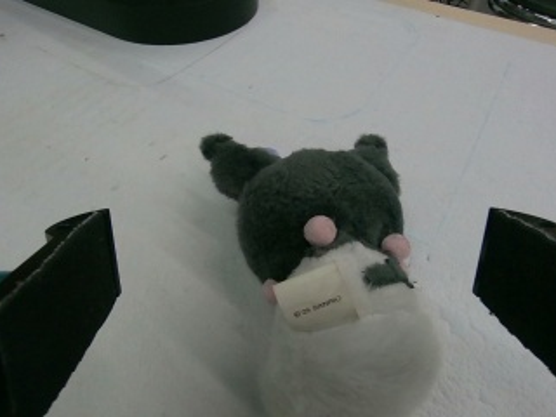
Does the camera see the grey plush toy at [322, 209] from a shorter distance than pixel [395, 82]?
yes
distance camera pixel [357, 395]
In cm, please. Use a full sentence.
In camera coordinates, pixel [357, 395] has a depth of 9.7 cm.
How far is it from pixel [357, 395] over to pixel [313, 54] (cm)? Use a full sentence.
Between pixel [357, 395] and pixel [313, 54], the distance is 26.0 cm.
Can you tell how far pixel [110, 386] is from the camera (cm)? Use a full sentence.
The estimated depth of pixel [110, 386] from the camera is 13.4 cm.
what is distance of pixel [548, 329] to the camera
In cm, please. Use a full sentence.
The distance from the camera to pixel [548, 329] is 7.7 cm.
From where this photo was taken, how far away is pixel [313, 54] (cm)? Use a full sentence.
Pixel [313, 54] lies at roughly 29.6 cm from the camera.
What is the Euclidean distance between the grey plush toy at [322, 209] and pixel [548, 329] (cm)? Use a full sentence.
The distance of the grey plush toy at [322, 209] from pixel [548, 329] is about 6.6 cm.
